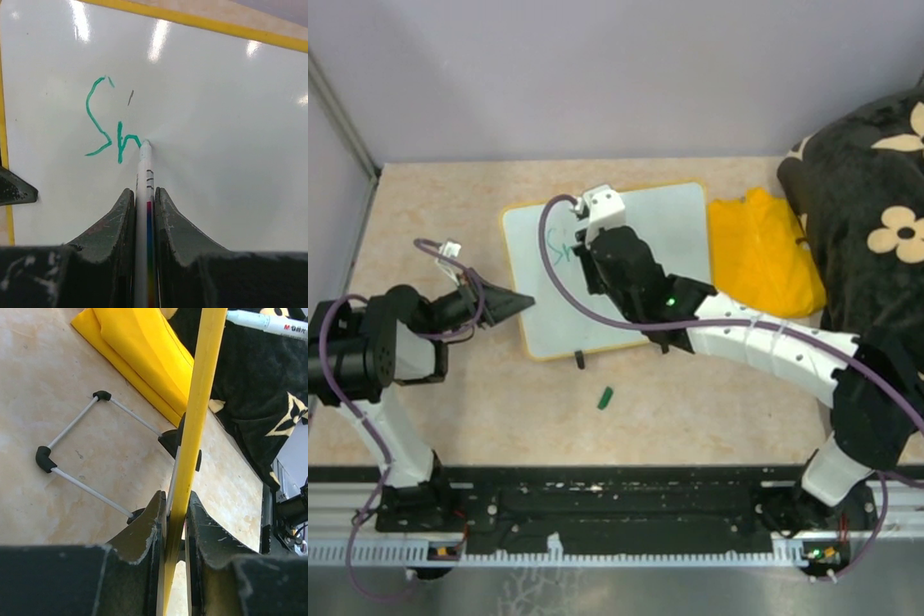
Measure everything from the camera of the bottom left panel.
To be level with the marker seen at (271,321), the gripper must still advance 10.2cm.
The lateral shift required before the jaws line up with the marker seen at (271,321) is 6.1cm to the right.
